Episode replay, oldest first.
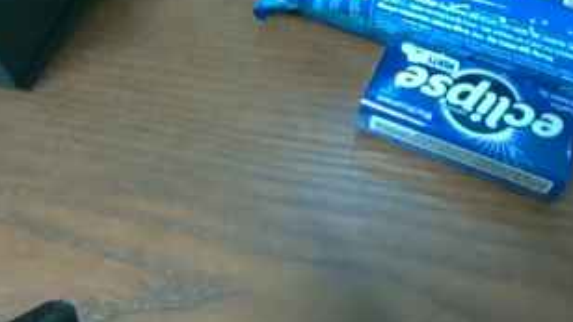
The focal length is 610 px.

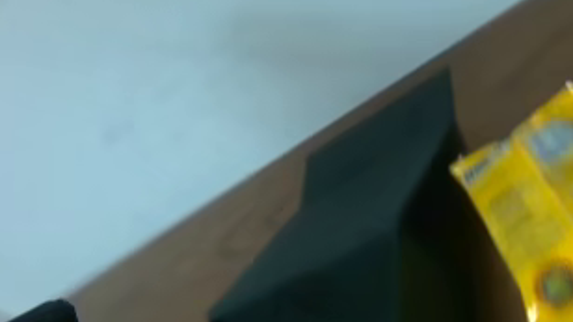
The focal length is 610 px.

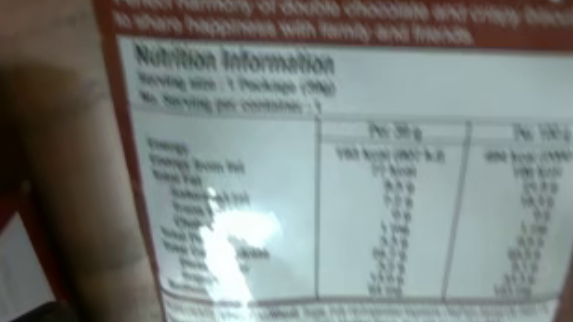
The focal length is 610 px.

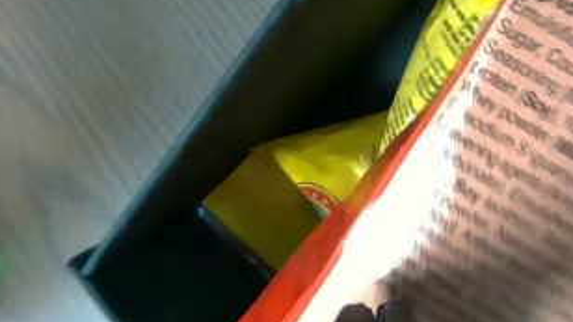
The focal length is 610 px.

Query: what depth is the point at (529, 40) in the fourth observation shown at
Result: 0.086 meters
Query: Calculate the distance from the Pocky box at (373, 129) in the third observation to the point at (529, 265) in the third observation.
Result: 0.037 meters
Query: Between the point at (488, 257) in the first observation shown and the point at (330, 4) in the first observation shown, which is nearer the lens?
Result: The point at (488, 257) in the first observation shown
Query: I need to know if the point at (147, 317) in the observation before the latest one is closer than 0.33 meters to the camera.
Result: Yep
